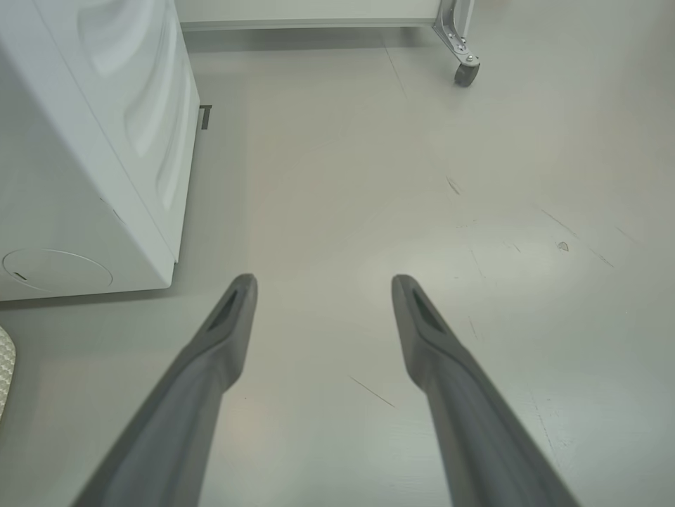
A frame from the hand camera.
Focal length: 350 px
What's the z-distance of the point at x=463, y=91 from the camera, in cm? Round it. 82
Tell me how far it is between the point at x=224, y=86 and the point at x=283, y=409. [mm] 716
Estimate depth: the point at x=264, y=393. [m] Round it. 0.39
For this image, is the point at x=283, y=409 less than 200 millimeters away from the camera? No
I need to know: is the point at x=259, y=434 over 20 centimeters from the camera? Yes
